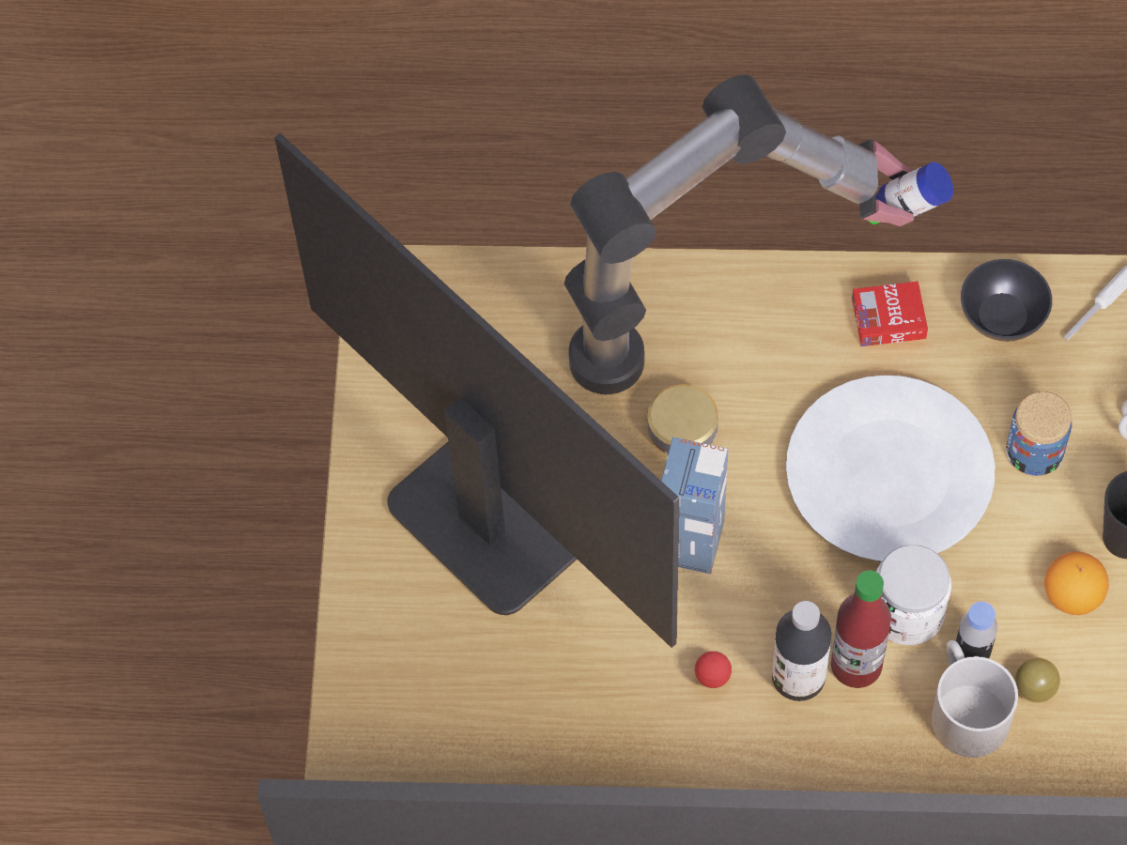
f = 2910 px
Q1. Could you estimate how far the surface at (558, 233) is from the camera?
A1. 15 ft

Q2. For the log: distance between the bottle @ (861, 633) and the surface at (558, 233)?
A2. 4 ft

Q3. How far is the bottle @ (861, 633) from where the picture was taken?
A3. 11 ft

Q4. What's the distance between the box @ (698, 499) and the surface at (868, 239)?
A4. 4 ft

